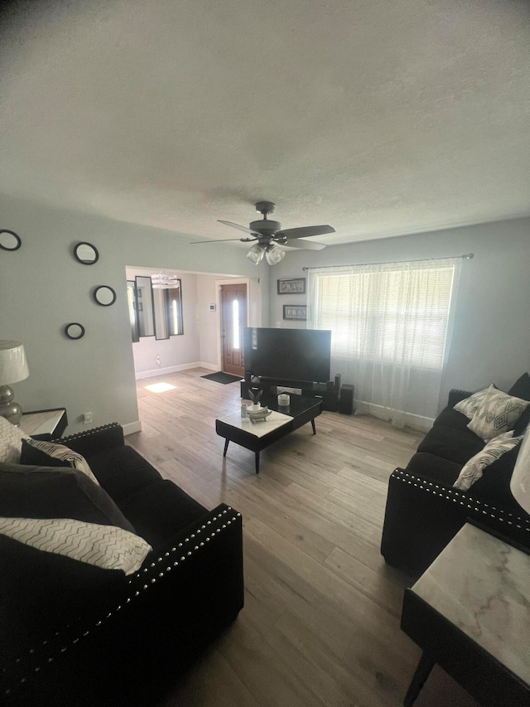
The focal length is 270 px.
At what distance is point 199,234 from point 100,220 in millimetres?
1124

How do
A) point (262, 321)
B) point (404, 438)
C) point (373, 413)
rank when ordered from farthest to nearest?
point (262, 321), point (373, 413), point (404, 438)

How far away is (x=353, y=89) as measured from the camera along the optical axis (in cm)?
106

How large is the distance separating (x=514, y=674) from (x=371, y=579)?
1.00 metres

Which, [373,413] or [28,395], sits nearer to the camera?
[28,395]

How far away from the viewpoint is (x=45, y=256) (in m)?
2.59

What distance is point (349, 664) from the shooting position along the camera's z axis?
1.26 metres

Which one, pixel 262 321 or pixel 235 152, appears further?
pixel 262 321

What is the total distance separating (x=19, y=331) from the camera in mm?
2521

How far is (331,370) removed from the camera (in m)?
4.45

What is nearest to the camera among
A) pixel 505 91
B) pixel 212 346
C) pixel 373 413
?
pixel 505 91

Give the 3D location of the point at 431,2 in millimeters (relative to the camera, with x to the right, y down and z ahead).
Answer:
(451, -951, 740)

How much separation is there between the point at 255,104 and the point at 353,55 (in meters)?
0.41

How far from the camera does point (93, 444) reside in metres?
2.09

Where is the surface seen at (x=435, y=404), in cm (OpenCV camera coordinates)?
(217, 65, 348)

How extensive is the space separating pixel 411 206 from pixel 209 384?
4290 millimetres

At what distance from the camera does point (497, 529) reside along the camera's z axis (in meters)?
1.25

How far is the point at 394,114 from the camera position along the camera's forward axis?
121 cm

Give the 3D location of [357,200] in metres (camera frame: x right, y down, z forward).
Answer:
(0.77, -1.28, 2.29)

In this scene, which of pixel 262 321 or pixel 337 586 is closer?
pixel 337 586

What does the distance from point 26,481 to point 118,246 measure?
2.74 meters

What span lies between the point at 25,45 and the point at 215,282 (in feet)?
16.8

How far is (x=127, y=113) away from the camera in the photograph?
120 centimetres
